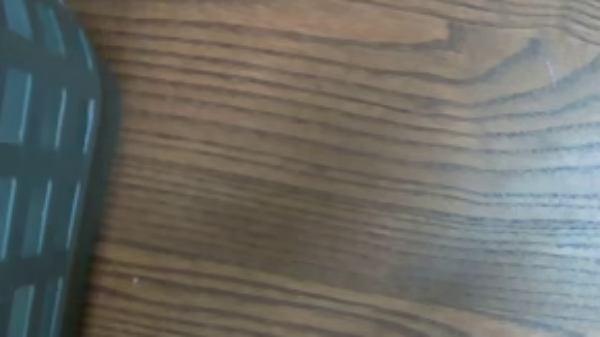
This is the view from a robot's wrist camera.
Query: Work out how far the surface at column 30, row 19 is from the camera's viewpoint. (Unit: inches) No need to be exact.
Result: I'd estimate 9 inches.
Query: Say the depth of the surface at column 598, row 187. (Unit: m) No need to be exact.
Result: Estimated at 0.27 metres.
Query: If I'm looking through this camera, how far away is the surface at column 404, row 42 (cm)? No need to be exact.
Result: Somewhere near 29 centimetres.
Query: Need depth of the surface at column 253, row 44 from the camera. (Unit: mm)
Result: 309 millimetres, roughly.
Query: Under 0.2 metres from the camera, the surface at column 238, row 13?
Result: No
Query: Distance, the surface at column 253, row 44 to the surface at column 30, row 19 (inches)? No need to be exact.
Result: The distance is about 4 inches.
